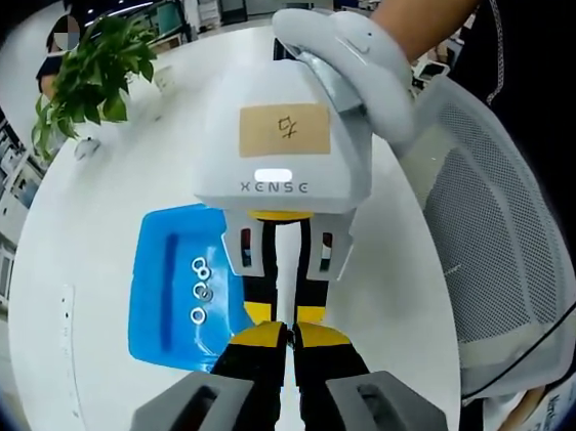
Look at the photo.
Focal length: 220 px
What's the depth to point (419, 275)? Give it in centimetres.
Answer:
21.9 centimetres
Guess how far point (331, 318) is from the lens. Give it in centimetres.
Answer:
20.4 centimetres
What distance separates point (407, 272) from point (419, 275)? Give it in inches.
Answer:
0.7 inches
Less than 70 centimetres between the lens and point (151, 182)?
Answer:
yes
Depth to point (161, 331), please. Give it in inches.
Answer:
7.6 inches
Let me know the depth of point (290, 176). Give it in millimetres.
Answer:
59 millimetres
